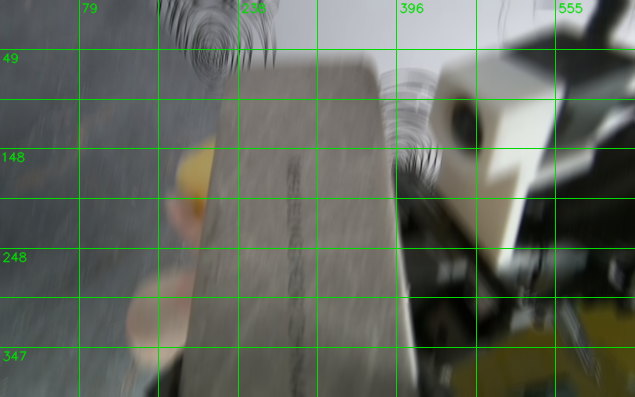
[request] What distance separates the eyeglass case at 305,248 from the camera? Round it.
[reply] Estimated at 0.09 metres.
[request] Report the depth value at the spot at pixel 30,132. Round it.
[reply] The depth is 0.27 metres.
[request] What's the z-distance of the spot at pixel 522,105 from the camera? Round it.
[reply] Looks like 0.08 metres.
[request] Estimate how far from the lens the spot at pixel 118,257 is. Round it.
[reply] Approximately 0.29 metres.
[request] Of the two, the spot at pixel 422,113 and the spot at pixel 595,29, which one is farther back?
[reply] The spot at pixel 422,113.
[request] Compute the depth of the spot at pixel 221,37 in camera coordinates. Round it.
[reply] Roughly 0.62 metres.
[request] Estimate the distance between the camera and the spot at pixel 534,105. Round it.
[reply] I'd estimate 0.08 metres.
